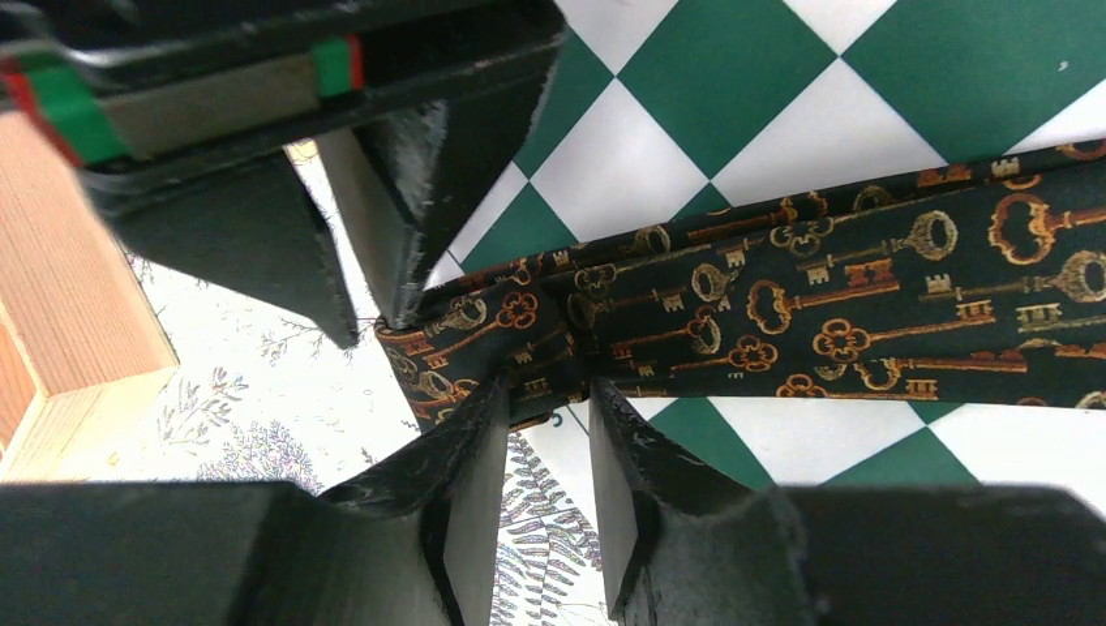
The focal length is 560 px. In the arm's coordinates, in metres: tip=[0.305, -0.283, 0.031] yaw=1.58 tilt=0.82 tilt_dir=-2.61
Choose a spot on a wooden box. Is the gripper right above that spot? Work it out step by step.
Wooden box: at (86, 352)
Going straight down, the gripper lands at: (547, 389)
Error right in the picture ≈ -0.236 m
Error up in the picture ≈ -0.017 m (measured parallel to the ground, though from here the point appears above the landing spot)
Picture right, in the arm's axes = (cos(yaw), sin(yaw)) = (cos(1.58), sin(1.58)) = (-0.009, 1.000)
Picture up, in the arm's axes = (-sin(yaw), cos(yaw)) = (-1.000, -0.009)
Move = error right × picture right + error up × picture up = -0.236 × (-0.009, 1.000) + (-0.017) × (-1.000, -0.009) = (0.019, -0.236) m
New position = tip + move = (0.305, -0.283) + (0.019, -0.236) = (0.324, -0.519) m
Distance to move = √(0.019² + (-0.236)²) = 0.237 m
Lined up (within 0.02 m)? 0.237 ≥ 0.02, so no
